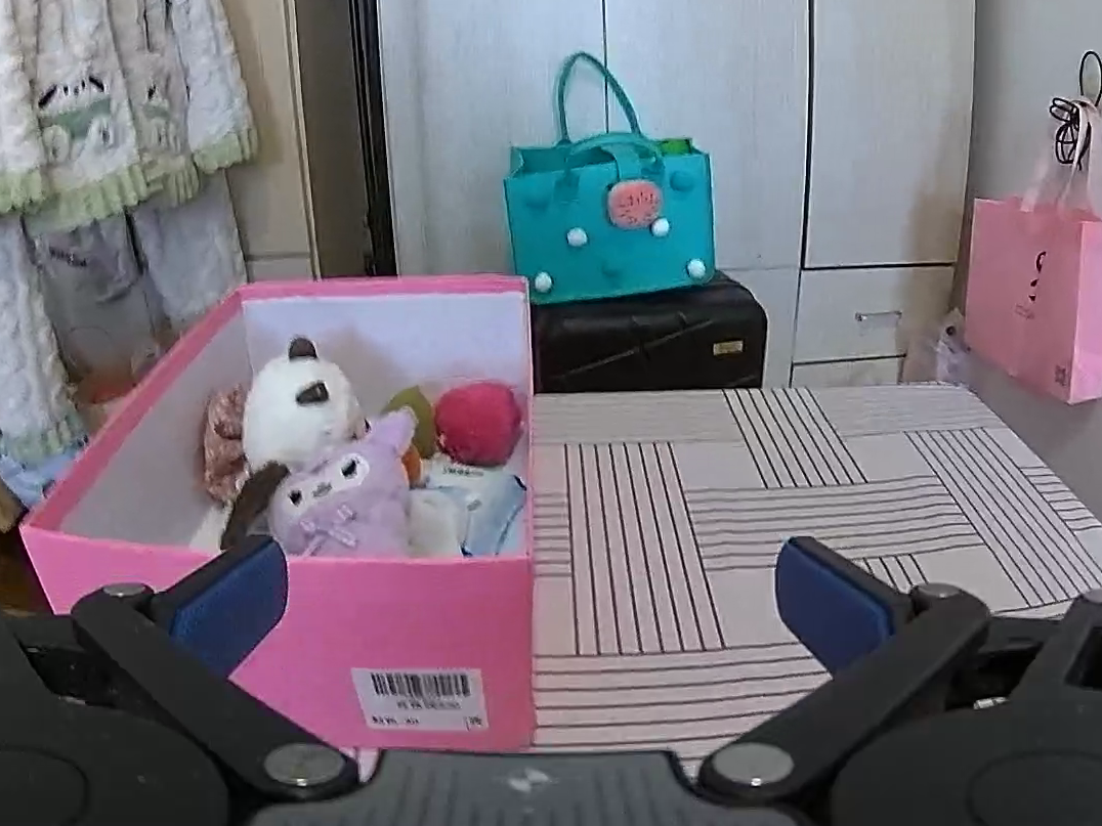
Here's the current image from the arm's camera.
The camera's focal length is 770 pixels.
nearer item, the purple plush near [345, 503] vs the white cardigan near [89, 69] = purple plush
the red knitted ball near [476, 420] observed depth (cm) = 49
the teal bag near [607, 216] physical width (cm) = 29
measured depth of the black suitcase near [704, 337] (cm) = 109
